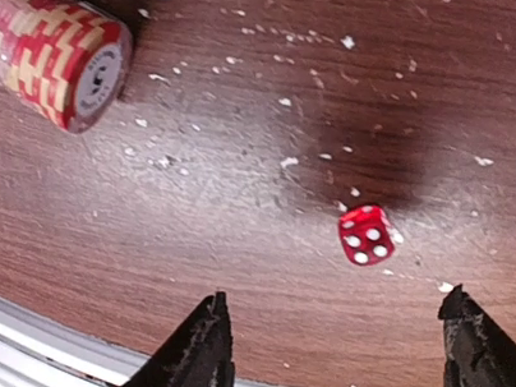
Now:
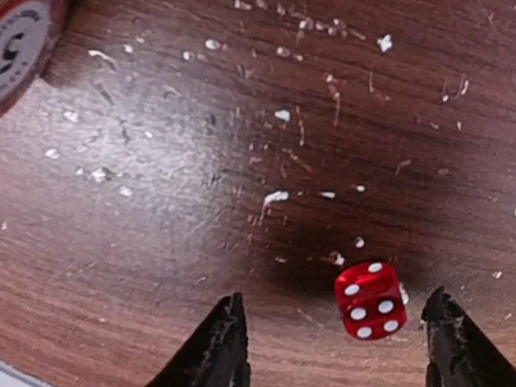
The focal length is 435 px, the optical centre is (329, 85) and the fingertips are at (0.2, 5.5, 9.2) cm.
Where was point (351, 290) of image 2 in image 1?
[348, 225]
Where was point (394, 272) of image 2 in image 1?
[381, 211]
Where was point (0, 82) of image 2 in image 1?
[92, 100]
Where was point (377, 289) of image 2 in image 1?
[365, 222]
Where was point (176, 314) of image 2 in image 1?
[228, 266]
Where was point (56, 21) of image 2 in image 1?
[125, 57]
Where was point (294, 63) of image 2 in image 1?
[288, 65]
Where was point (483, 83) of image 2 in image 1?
[427, 61]
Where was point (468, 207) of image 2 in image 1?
[435, 157]
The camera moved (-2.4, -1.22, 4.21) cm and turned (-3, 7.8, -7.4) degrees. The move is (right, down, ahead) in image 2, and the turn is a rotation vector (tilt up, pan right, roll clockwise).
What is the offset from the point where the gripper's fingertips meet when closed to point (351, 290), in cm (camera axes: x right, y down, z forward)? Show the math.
In image 1: (348, 225)
Lens distortion: too large to triangulate
Depth ≈ 9.9 cm
Right of the camera ≈ 0.6 cm
Down from the camera ≈ 5.1 cm
From the fingertips = (right, down, depth) - fingertips = (0.6, 5.1, 9.9) - (0.2, 5.5, 9.2) = (0.4, -0.4, 0.7) cm
Between the fingers? maybe
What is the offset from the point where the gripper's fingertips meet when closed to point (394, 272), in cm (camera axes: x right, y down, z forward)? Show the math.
In image 1: (381, 211)
Lens distortion: noticeable, but triangulation still works here
With the camera's turn undone = (381, 211) rotated by (3, -7.8, 7.4) degrees = (307, 188)
Shift in x = 307 - 394 = -87 px
Pixels from centre = 307 - 329 = -22 px
Depth = (focal length * move right - pixels from centre * move ahead) / shift = (435 * (-2.4) - (-22) * 4.21) / (-87) = (-1044 - (-92.62)) / (-87) = -951.38 / (-87) = 10.9 cm
Right of the camera ≈ 1.7 cm
Down from the camera ≈ 5.1 cm
From the fingertips = (right, down, depth) - fingertips = (1.7, 5.1, 10.9) - (0.2, 5.5, 9.2) = (1.5, -0.4, 1.7) cm
Between the fingers? no
